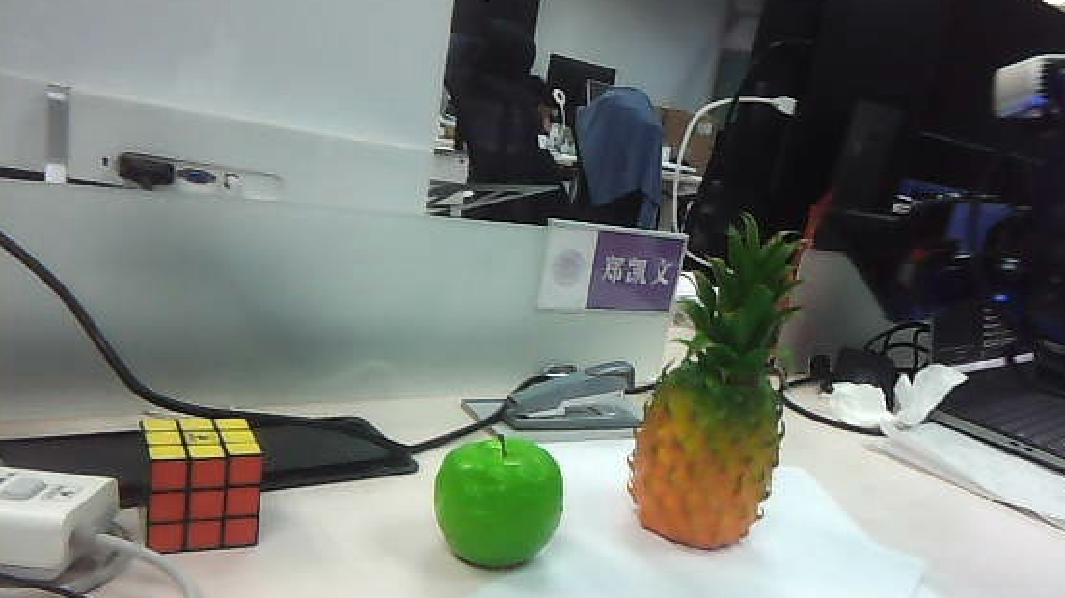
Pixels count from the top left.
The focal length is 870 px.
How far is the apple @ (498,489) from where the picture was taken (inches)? 20 inches
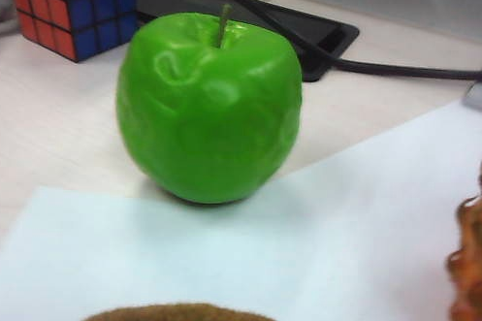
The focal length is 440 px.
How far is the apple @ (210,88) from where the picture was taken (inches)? 6 inches
